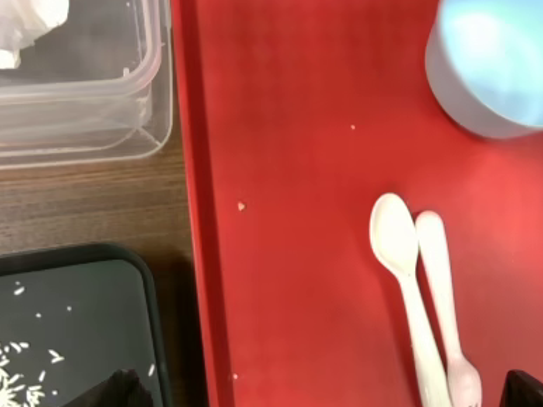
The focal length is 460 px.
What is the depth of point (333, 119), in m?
0.299
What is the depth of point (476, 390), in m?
0.315
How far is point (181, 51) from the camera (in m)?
0.264
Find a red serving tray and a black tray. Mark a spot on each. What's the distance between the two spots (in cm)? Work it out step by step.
Red serving tray: pixel (317, 128), depth ≈ 29.5 cm
Black tray: pixel (87, 282), depth ≈ 25.5 cm
Gap in the image plane ≈ 16.1 cm
Depth gap = 29.5 - 25.5 = 4.0 cm
Total distance = sqrt(gap in the image plane^2 + depth gap^2) = sqrt(16.1^2 + 4.0^2) = 16.6 cm
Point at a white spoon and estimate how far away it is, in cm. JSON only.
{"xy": [392, 229], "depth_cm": 29.7}
